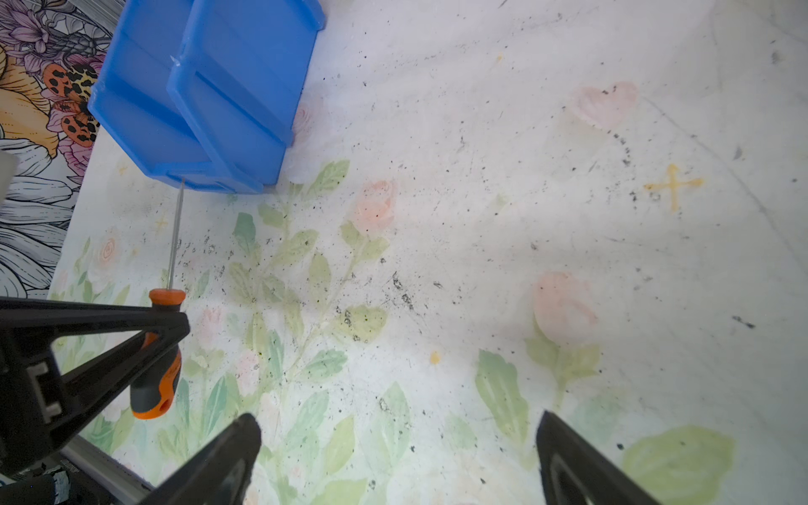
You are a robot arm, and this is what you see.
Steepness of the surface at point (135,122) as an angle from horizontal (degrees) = 90
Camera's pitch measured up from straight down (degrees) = 27
